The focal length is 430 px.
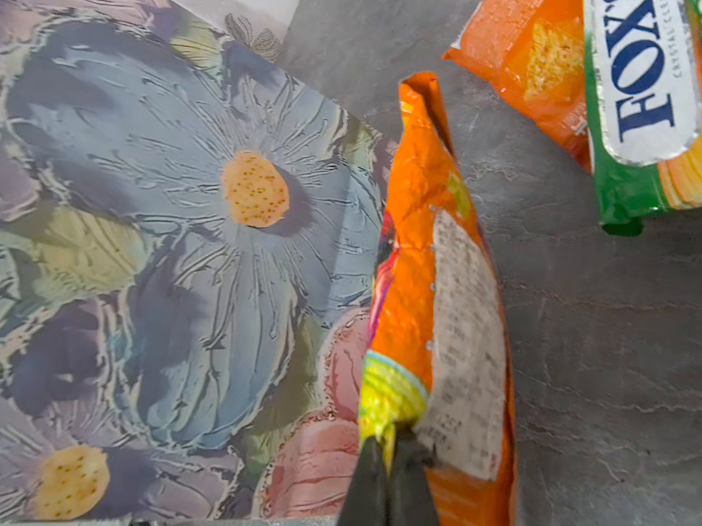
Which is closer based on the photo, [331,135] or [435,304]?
[435,304]

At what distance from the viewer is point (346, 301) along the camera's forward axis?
9.58 inches

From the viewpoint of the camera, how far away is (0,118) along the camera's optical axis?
0.152 meters

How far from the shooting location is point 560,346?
19.1 cm

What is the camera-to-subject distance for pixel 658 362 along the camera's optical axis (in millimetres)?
159

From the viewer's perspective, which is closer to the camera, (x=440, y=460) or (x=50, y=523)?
(x=440, y=460)

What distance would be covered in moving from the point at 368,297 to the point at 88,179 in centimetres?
14.3

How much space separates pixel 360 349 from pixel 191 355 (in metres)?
0.091

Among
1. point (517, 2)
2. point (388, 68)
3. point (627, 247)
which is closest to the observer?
point (627, 247)

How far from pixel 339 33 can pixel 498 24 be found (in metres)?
0.298

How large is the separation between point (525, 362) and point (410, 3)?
12.63 inches

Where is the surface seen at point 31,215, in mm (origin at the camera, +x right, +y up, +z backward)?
(-107, 16, -156)

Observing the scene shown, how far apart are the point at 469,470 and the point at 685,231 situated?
5.26 inches

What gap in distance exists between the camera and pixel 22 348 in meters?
0.156

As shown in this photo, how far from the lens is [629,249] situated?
0.574ft

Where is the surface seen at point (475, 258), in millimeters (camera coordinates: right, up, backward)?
(31, 1, -105)

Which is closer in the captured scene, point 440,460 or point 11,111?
point 440,460

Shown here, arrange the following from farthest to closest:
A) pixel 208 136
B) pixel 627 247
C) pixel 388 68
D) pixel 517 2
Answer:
pixel 388 68, pixel 517 2, pixel 208 136, pixel 627 247

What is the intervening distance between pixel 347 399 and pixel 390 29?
318 mm

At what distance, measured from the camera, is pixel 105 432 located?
0.173 meters

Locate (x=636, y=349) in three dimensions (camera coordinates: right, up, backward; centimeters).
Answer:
(11.2, -3.1, -16.6)

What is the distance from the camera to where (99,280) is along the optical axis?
16.9 cm

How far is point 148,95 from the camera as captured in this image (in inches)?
7.24
